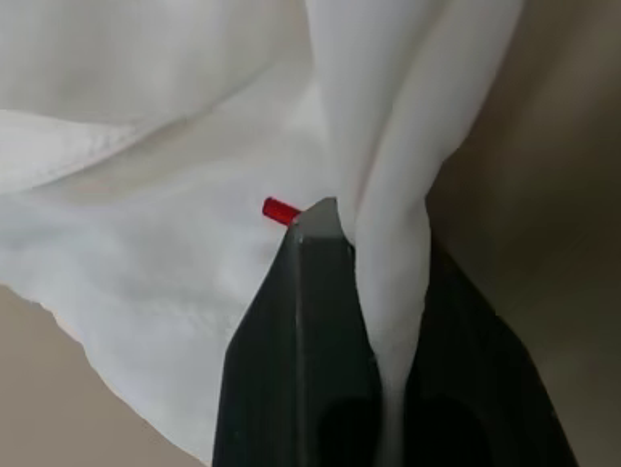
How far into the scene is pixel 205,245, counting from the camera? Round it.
11 cm.
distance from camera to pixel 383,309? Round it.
7 cm.
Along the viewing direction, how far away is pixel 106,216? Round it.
12 cm.
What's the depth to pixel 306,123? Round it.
9 cm.
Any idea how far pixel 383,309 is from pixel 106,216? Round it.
7 cm.
